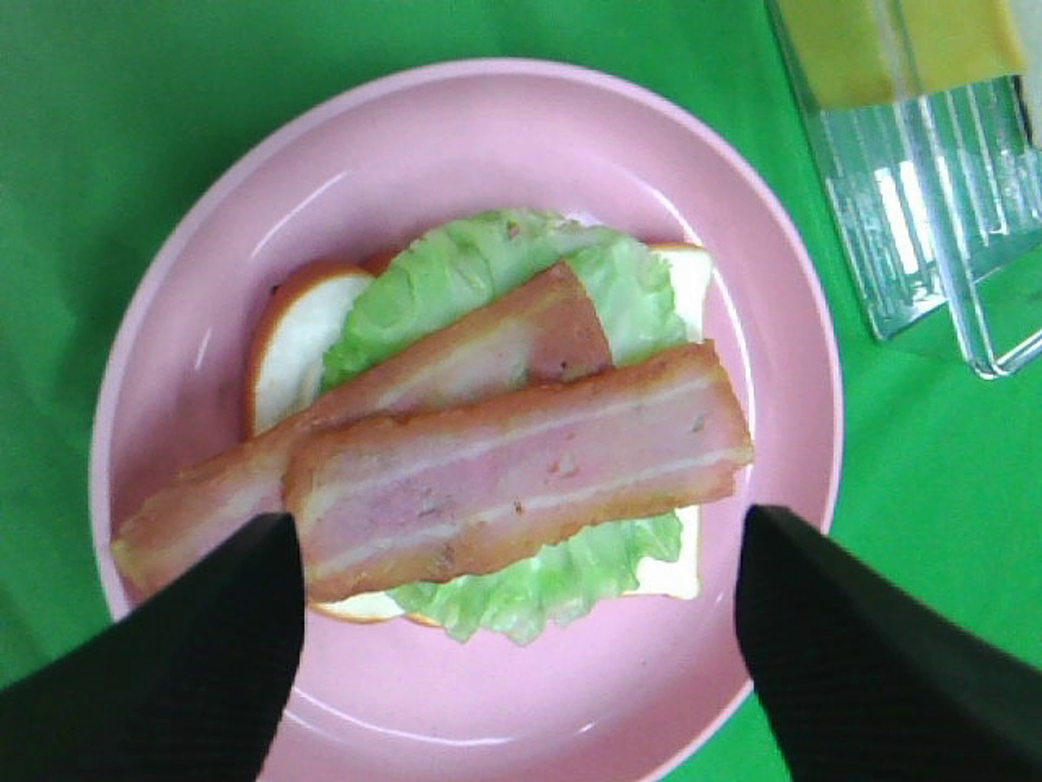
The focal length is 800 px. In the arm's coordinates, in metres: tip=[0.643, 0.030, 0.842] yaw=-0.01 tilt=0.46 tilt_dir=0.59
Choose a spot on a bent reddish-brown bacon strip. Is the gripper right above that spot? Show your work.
Bent reddish-brown bacon strip: at (443, 496)
Going straight down, the gripper lands at: (387, 453)
Gap right in the picture ≈ 0.014 m
Gap up in the picture ≈ -0.012 m
Picture right, in the arm's axes = (cos(yaw), sin(yaw)) = (cos(-0.01), sin(-0.01)) = (1.000, -0.010)
Picture up, in the arm's axes = (-sin(yaw), cos(yaw)) = (0.010, 1.000)
Move = gap right × picture right + gap up × picture up = 0.014 × (1.000, -0.010) + (-0.012) × (0.010, 1.000) = (0.014, -0.012) m
Target = tip + move = (0.643, 0.030) + (0.014, -0.012) = (0.657, 0.018) m
Distance to move = √(0.014² + (-0.012)²) = 0.018 m
Lined up (within 0.02 m)? 0.018 < 0.02, so yes
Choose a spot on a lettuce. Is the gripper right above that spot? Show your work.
Lettuce: at (472, 259)
Going straight down, the gripper lands at: (387, 453)
Gap right in the picture ≈ 0.024 m
Gap up in the picture ≈ 0.046 m
Picture right, in the arm's axes = (cos(yaw), sin(yaw)) = (cos(-0.01), sin(-0.01)) = (1.000, -0.010)
Picture up, in the arm's axes = (-sin(yaw), cos(yaw)) = (0.010, 1.000)
Move = gap right × picture right + gap up × picture up = 0.024 × (1.000, -0.010) + 0.046 × (0.010, 1.000) = (0.024, 0.046) m
Target = tip + move = (0.643, 0.030) + (0.024, 0.046) = (0.667, 0.076) m
Distance to move = √(0.024² + 0.046²) = 0.052 m
Lined up (within 0.02 m)? 0.052 ≥ 0.02, so no
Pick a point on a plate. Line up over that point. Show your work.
Plate: at (621, 693)
Going straight down, the gripper lands at: (387, 453)
Gap right in the picture ≈ 0.081 m
Gap up in the picture ≈ -0.087 m
Picture right, in the arm's axes = (cos(yaw), sin(yaw)) = (cos(-0.01), sin(-0.01)) = (1.000, -0.010)
Picture up, in the arm's axes = (-sin(yaw), cos(yaw)) = (0.010, 1.000)
Move = gap right × picture right + gap up × picture up = 0.081 × (1.000, -0.010) + (-0.087) × (0.010, 1.000) = (0.080, -0.088) m
Target = tip + move = (0.643, 0.030) + (0.080, -0.088) = (0.723, -0.058) m
Distance to move = √(0.080² + (-0.088)²) = 0.119 m
Lined up to begin with (within 0.02 m)? 0.119 ≥ 0.02, so no
